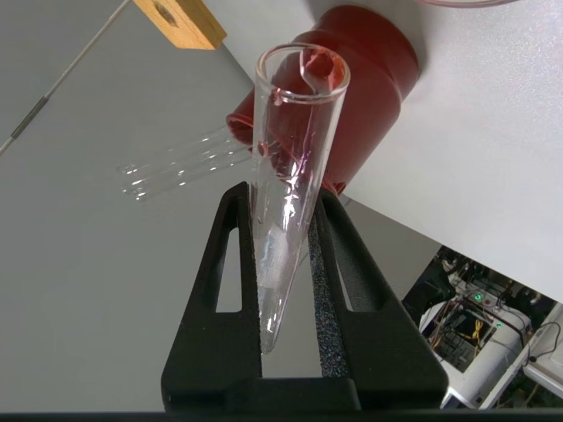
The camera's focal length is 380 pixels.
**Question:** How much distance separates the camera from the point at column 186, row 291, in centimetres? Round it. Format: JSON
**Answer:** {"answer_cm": 49}

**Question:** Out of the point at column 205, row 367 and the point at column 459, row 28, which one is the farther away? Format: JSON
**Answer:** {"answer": "point at column 459, row 28"}

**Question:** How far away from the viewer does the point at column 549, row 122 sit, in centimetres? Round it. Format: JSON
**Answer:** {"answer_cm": 20}

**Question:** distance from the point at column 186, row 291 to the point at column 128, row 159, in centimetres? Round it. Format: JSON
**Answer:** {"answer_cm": 20}

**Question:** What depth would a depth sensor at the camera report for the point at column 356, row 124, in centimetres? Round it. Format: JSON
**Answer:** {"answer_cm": 20}

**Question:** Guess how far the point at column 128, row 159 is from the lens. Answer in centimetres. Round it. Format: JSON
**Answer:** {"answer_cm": 38}

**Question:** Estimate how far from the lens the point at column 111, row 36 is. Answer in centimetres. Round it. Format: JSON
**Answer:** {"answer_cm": 32}

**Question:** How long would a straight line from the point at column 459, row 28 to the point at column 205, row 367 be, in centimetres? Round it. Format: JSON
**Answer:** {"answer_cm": 19}

